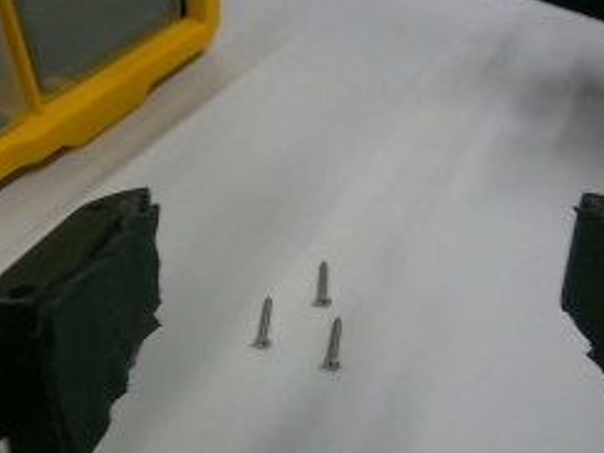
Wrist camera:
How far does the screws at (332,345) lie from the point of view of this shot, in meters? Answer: around 0.223 m
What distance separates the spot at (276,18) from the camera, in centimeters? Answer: around 38.9 cm
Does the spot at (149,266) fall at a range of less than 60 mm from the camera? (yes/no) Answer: no
